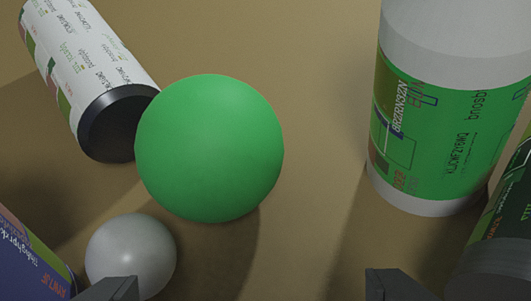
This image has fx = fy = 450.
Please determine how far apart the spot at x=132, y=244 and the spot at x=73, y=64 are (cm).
11.6 centimeters
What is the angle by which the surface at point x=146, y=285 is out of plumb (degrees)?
13°
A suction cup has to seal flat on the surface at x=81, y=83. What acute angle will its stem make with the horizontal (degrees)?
70°
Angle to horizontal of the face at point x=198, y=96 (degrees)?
8°
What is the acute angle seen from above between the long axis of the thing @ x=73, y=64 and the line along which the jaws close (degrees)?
56°
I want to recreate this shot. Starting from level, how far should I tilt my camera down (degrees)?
50°
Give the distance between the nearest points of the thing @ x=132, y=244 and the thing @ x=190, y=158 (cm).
0.6 centimeters
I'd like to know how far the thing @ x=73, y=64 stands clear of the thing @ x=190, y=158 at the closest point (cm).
1.3 centimeters
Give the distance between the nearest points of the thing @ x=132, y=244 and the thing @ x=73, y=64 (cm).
4.7 centimeters
